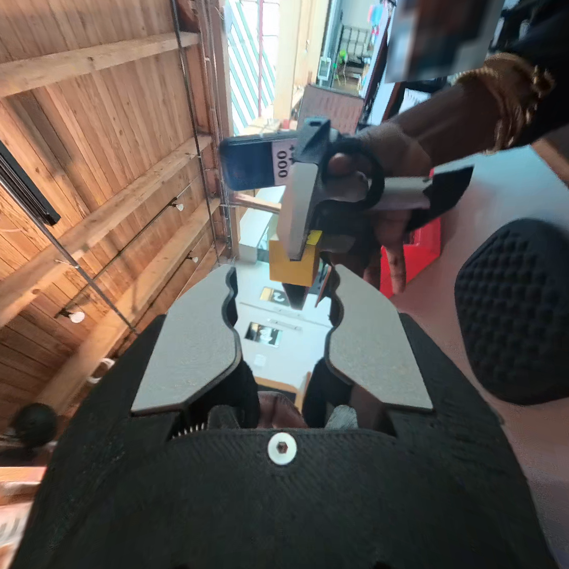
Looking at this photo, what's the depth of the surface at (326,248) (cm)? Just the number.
17.2
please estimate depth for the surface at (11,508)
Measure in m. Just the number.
1.883
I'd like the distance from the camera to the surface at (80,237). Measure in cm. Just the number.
244.6
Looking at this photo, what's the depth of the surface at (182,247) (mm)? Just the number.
4145
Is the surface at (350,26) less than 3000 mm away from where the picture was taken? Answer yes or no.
no
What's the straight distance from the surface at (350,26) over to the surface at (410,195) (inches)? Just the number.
264.2
